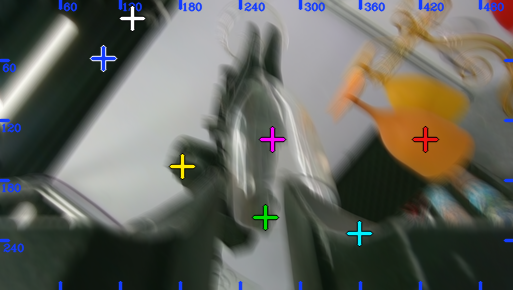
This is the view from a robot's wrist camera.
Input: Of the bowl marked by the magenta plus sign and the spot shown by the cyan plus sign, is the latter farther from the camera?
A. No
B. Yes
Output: A
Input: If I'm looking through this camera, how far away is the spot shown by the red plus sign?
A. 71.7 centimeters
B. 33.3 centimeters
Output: B
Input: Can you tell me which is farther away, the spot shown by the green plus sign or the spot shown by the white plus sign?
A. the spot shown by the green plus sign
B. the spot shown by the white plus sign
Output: B
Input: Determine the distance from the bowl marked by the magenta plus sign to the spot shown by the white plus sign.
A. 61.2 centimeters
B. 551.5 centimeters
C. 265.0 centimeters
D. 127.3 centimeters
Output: C
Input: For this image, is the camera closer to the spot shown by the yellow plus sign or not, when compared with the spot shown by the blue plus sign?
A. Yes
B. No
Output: A
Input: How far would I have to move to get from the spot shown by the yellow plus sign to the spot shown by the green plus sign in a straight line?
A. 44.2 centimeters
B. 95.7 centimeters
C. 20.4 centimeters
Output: C
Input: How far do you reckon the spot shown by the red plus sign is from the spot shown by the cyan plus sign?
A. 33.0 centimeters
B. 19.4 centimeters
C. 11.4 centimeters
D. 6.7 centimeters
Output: A
